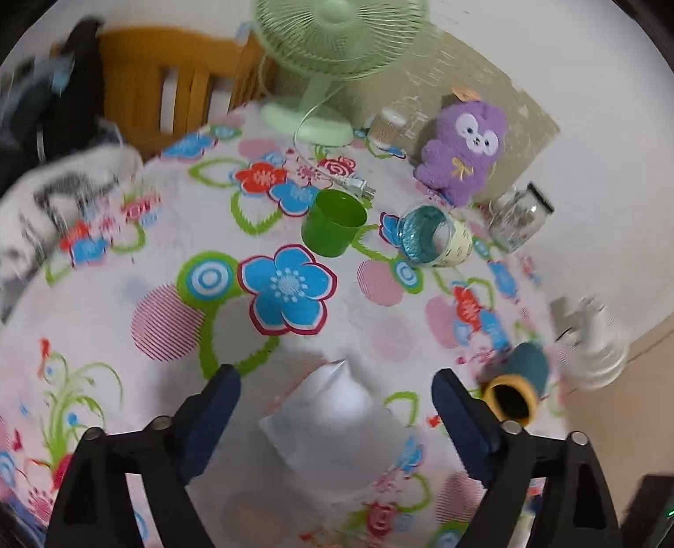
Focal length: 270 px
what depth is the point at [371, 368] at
I'd estimate 21.5 centimetres.
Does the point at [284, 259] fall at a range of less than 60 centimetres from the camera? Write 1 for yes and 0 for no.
1
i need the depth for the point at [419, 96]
43.7 centimetres from the camera.
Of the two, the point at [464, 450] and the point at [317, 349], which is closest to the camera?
The point at [464, 450] is nearer.
